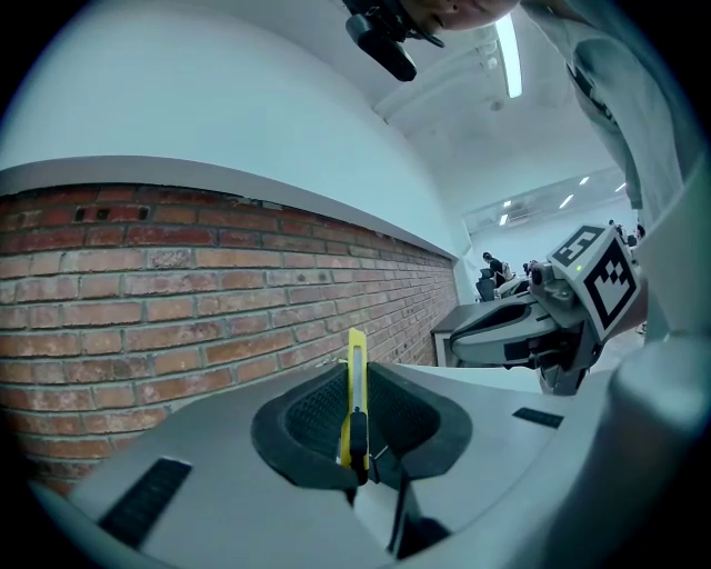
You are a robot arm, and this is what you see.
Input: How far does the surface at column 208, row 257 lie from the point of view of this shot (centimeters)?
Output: roughly 34.3 cm
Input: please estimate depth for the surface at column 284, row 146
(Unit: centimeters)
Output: roughly 39.8 cm
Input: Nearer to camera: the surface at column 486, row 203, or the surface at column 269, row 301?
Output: the surface at column 269, row 301
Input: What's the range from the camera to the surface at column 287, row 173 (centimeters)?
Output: roughly 39.4 cm
